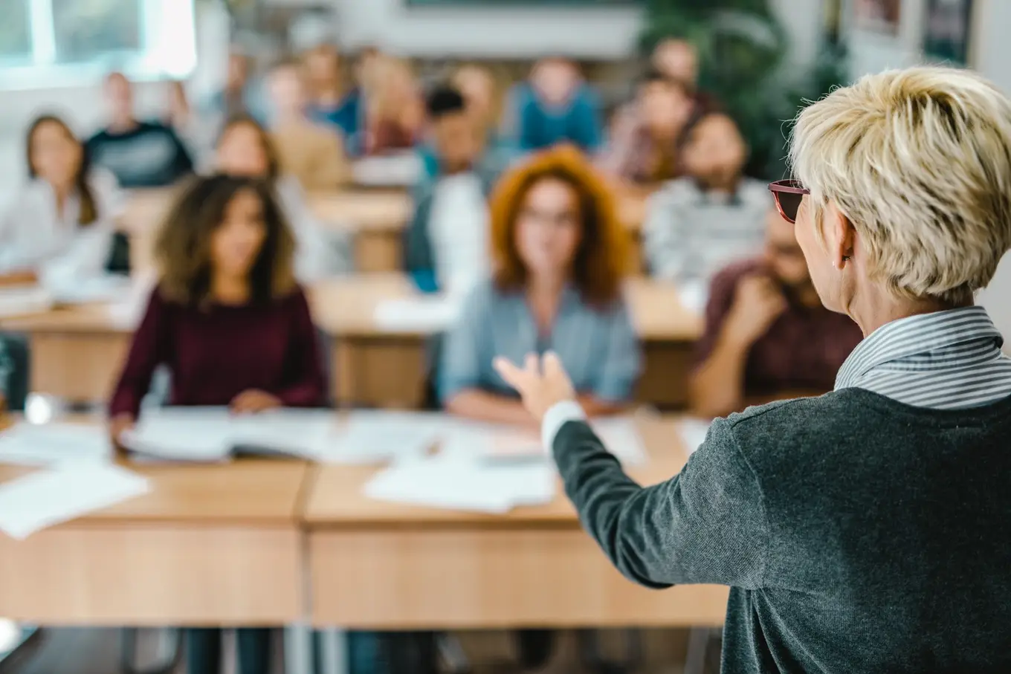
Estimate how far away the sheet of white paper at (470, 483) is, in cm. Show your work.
Edges: (362, 489), (556, 482)
True span ≈ 37.8 cm
Span in pixels = √((556 - 362)² + (489 - 482)²) = 194 px
Focal length ≈ 1080 px
Distance from the camera = focal length × true span / span in pixels = 1080 × 37.8 / 194 = 210.4 cm
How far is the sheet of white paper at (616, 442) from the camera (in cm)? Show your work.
Edges: (609, 416), (631, 466)
True span ≈ 11.8 cm
Span in pixels = √((631 - 609)² + (466 - 416)²) = 55 px
Distance from the camera = focal length × true span / span in pixels = 1080 × 11.8 / 55 = 231.7 cm
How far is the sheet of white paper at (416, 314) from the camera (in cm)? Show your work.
Edges: (373, 314), (457, 314)
True span ≈ 26.8 cm
Span in pixels = 457 - 373 = 84 px
Distance from the camera = focal length × true span / span in pixels = 1080 × 26.8 / 84 = 344.6 cm
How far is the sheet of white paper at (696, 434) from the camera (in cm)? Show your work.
Edges: (689, 418), (689, 454)
True span ≈ 8.4 cm
Span in pixels = 454 - 418 = 36 px
Distance from the camera = focal length × true span / span in pixels = 1080 × 8.4 / 36 = 252.0 cm
